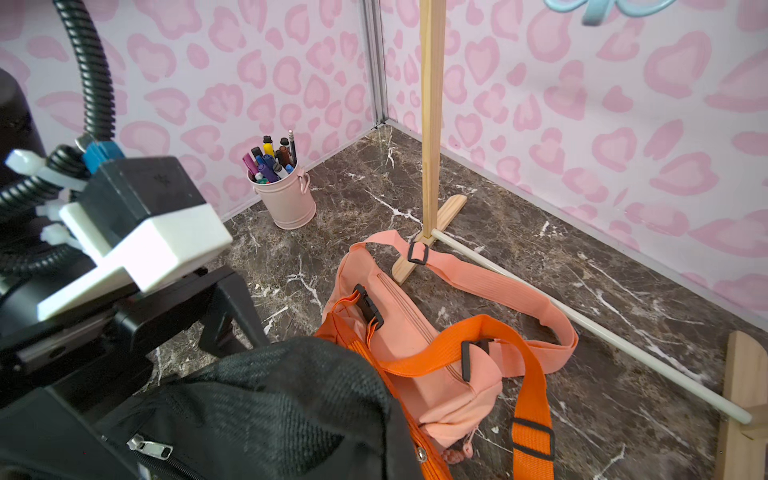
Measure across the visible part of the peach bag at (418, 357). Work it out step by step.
Physical size ≈ 29.5 cm
Edge pixels: (323, 318), (549, 411)
Size in the image = √((549 − 323)² + (411 − 318)²) = 244 px
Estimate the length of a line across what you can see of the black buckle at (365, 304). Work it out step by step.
Physical size ≈ 6.7 cm
Edge pixels: (355, 286), (379, 328)
Size in the image = √((379 − 355)² + (328 − 286)²) = 48 px
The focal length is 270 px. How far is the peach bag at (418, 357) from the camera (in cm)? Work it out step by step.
Depth = focal length × physical size ÷ size in the image = 270 × 29.5 ÷ 244 = 32.6 cm
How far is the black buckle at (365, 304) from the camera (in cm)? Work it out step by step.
Depth = focal length × physical size ÷ size in the image = 270 × 6.7 ÷ 48 = 37.7 cm
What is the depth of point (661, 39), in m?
0.323
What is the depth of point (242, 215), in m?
0.595
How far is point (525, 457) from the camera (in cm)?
28.4
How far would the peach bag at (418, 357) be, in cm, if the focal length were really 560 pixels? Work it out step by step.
Depth = focal length × physical size ÷ size in the image = 560 × 29.5 ÷ 244 = 67.7 cm
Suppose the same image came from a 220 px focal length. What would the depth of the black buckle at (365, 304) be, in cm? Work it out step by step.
Depth = focal length × physical size ÷ size in the image = 220 × 6.7 ÷ 48 = 30.7 cm
